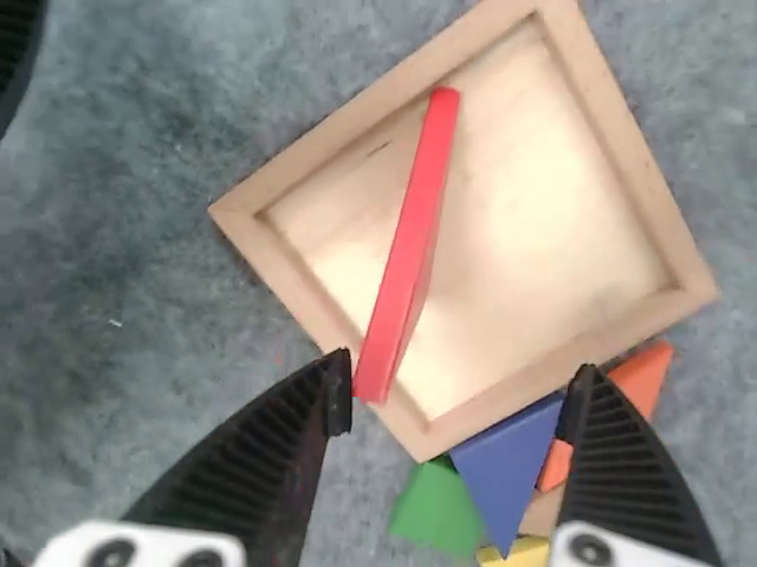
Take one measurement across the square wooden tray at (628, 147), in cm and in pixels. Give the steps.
Actual span ≈ 12.4 cm
Opposite edges: (377, 79), (555, 388)
Span in pixels = √((555 − 377)² + (388 − 79)²) = 357 px
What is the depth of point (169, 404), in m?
0.203
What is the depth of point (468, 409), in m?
0.200
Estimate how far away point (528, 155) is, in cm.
17.2
